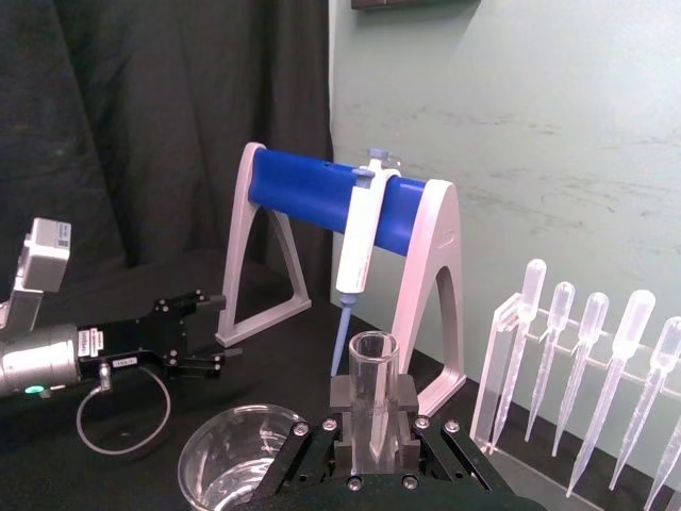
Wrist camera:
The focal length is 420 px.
**distance camera the point at 146,426
Measure in mm.**
471

**Give me the range from the camera to the point at 260,238. Measure in mm.**
1023

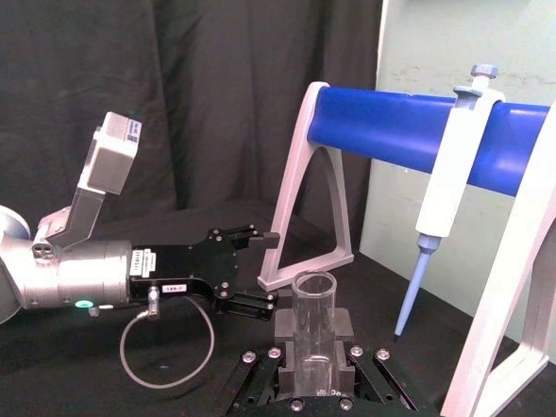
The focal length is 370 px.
**distance camera the point at 458,58
Measure in mm.**
716

**Give me the range from the camera to the point at 280,125. Measure in mm.**
844

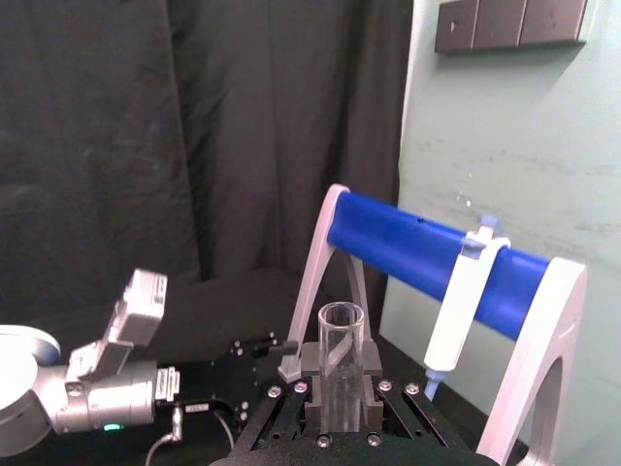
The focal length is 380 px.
**distance camera the point at 392,220
Measure in mm.**
421

**Give me the range from the camera to the open-topped test tube near 341,364. Measure in mm.**
136

